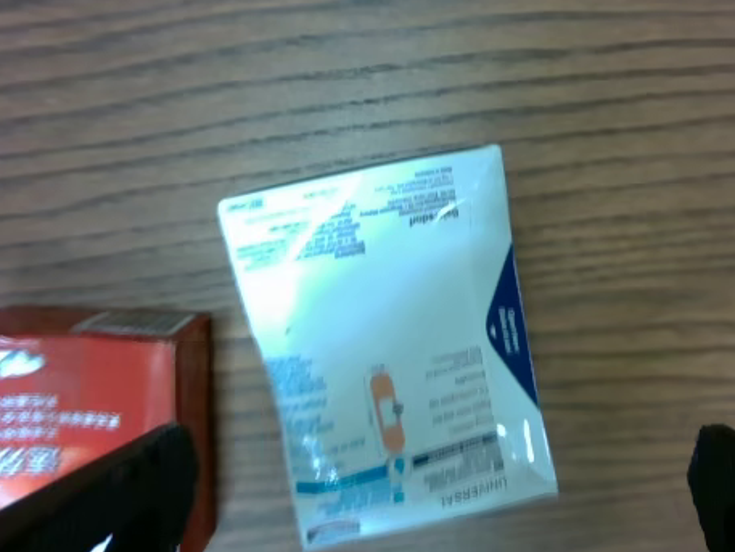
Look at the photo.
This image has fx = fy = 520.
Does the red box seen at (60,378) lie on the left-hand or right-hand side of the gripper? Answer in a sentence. Horizontally, the red box seen at (60,378) is offset from the gripper to the left.
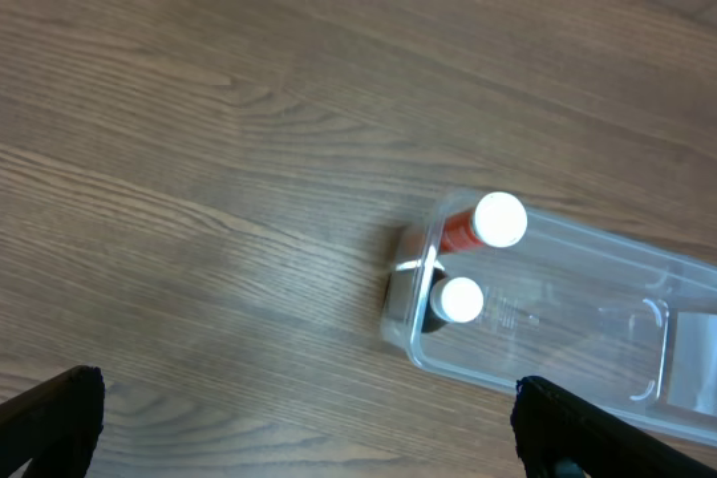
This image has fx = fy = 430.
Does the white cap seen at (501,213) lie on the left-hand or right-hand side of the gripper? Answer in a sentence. Horizontally, the white cap seen at (501,213) is offset from the gripper to the right.
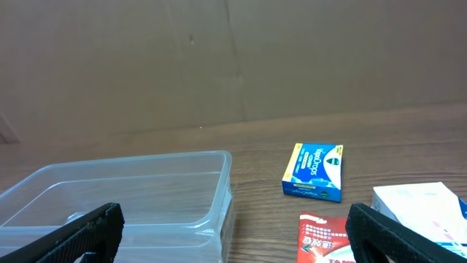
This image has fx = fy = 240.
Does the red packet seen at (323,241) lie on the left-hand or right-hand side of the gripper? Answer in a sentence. Horizontally, the red packet seen at (323,241) is offset from the gripper to the right.
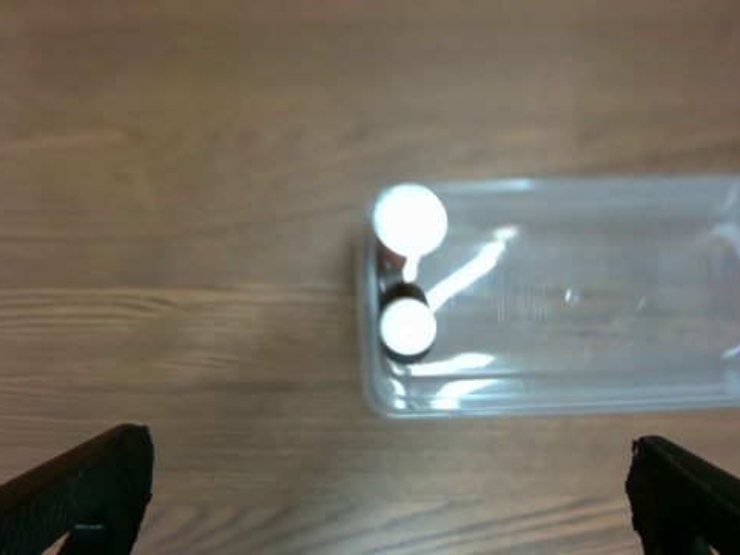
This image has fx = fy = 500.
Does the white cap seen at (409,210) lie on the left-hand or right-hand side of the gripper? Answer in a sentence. Horizontally, the white cap seen at (409,210) is offset from the gripper to the right.
